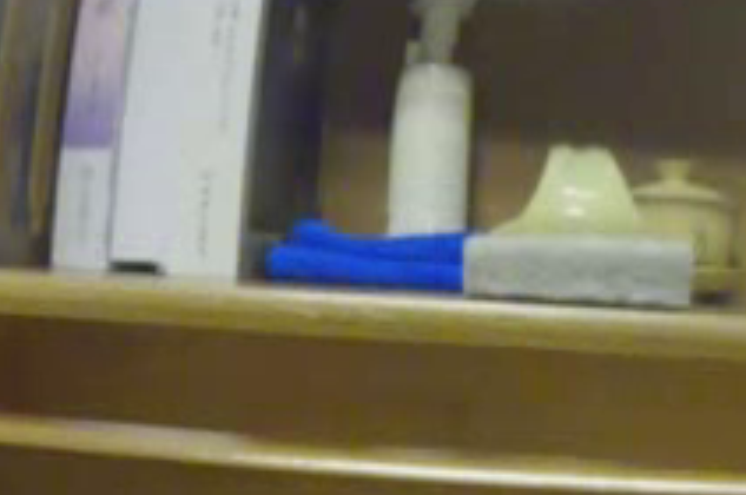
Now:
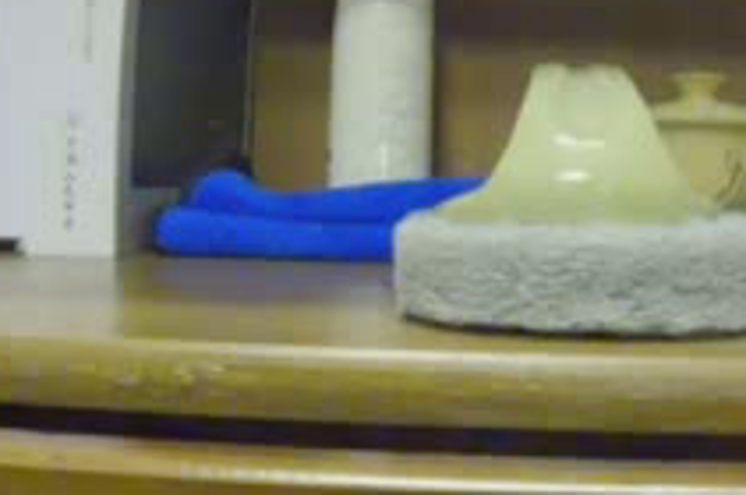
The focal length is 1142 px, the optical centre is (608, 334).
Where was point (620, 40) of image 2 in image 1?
[613, 136]
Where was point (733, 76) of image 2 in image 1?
[701, 164]
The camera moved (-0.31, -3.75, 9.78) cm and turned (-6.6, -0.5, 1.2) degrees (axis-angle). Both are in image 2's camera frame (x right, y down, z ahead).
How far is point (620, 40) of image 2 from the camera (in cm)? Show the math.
Same point in image 1: (613, 136)
Lens distortion: too large to triangulate
Depth ≈ 55.9 cm
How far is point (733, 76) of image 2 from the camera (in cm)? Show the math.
Same point in image 1: (701, 164)
Lens distortion: too large to triangulate
Depth ≈ 56.4 cm
